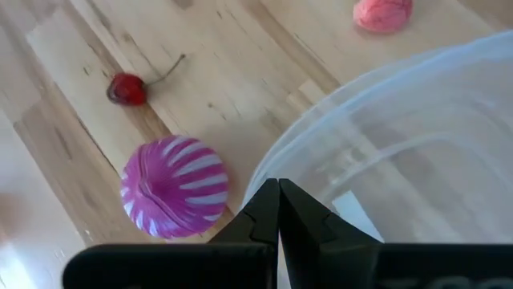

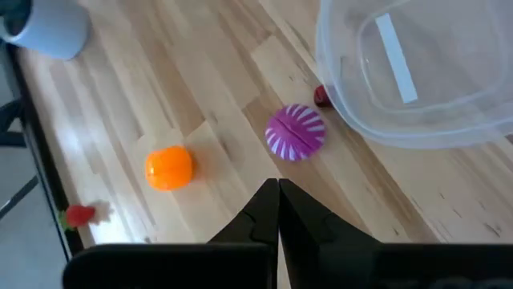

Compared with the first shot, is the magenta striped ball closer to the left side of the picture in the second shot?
No.
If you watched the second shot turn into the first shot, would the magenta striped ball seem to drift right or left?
Left.
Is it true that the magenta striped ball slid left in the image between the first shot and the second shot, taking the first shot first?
No.
